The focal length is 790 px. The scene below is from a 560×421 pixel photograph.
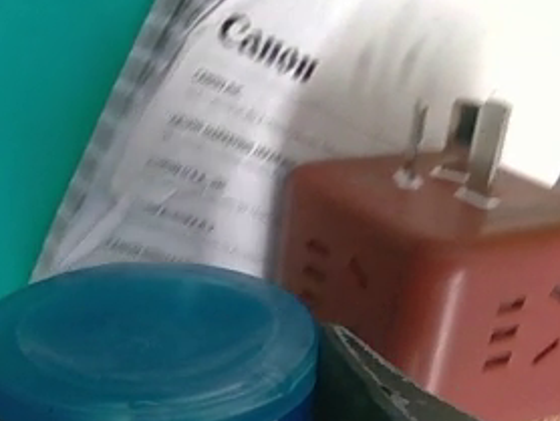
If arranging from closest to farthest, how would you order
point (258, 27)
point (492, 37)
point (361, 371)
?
point (361, 371) < point (258, 27) < point (492, 37)

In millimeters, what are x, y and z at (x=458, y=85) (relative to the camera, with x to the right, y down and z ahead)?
(45, -32, 211)

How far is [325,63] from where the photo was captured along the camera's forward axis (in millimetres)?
185

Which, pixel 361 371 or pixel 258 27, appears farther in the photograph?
pixel 258 27

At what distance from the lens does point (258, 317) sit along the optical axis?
5.50 inches

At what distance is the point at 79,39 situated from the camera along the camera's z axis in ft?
0.531

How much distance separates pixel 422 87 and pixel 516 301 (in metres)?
0.063

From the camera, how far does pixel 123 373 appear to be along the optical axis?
121mm

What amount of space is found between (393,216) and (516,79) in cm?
8.0

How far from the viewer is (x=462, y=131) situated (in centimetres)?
18.6

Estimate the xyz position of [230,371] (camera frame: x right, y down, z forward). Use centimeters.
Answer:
(-0.8, 2.5, 12.4)

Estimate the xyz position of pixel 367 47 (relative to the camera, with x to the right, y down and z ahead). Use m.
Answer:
(0.020, -0.038, 0.189)

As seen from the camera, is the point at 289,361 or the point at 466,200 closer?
the point at 289,361

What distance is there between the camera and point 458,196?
17.5cm

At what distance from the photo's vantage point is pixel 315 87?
187mm

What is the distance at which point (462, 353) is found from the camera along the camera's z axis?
0.528ft

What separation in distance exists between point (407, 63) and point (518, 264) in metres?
0.061

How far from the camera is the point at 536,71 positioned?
8.84 inches

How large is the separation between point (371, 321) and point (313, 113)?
0.053 m

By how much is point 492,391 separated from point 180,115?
8.7cm

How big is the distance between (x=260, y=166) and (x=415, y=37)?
49 mm

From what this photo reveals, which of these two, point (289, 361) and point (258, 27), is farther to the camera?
point (258, 27)

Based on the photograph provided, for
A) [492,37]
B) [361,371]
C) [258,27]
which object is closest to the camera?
[361,371]
